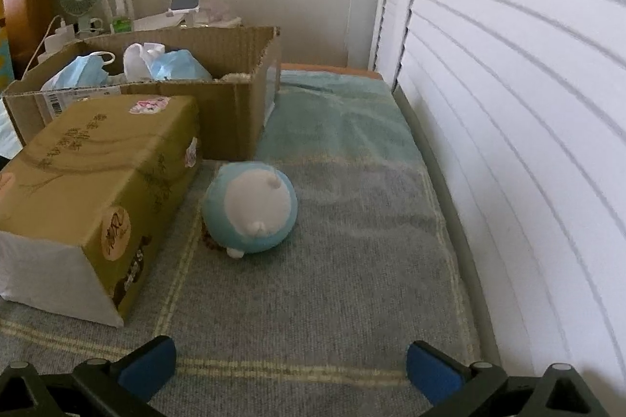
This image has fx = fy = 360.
Which is physically smaller: the box @ [67, 230], or the blue plush toy?

blue plush toy

Which way, left or right, should the blue plush toy be dragged across the image to reach the box @ [67, 230]?

left

